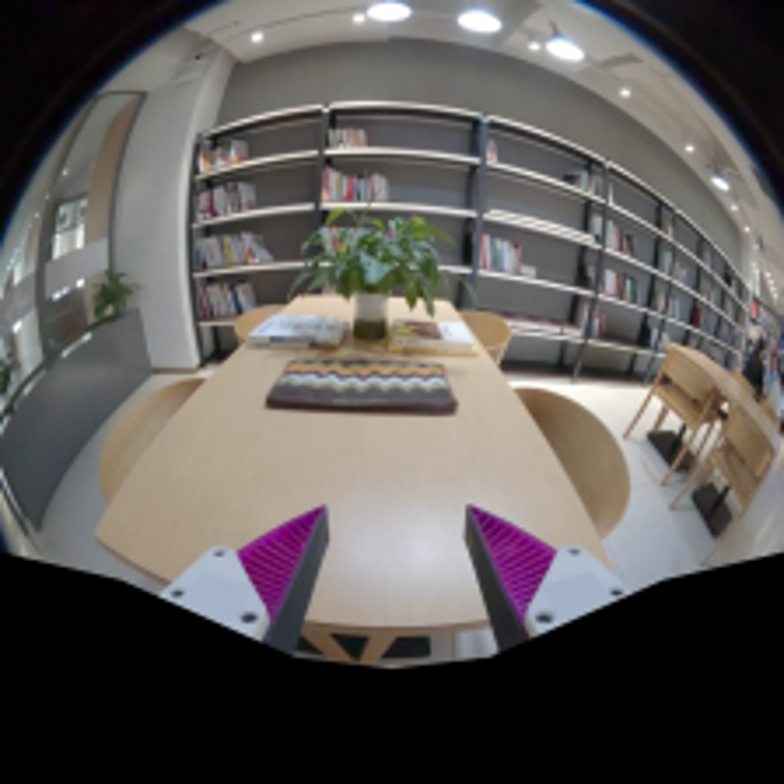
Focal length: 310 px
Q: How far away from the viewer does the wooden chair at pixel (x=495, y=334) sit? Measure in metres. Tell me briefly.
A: Estimated at 1.154 m.
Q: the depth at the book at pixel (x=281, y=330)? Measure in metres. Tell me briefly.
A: Somewhere near 0.792 m.
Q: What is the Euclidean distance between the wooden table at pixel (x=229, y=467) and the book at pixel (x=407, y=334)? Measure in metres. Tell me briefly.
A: That's roughly 0.543 m.
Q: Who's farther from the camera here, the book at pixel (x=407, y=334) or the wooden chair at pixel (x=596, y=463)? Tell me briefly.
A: The book is the more distant one.
